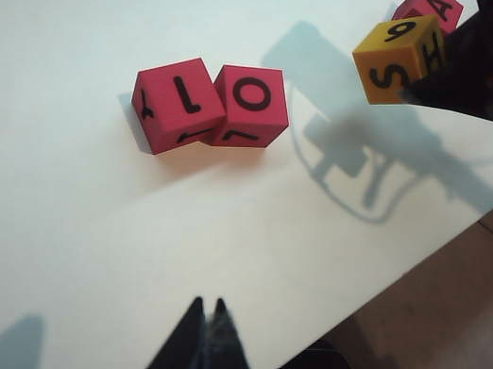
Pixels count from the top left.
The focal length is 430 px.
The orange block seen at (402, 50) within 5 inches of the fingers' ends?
no
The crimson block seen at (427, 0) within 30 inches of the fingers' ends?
yes
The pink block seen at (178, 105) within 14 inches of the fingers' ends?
yes
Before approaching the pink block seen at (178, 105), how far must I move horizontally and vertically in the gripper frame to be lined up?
left: 1.7 inches and down: 1.7 inches
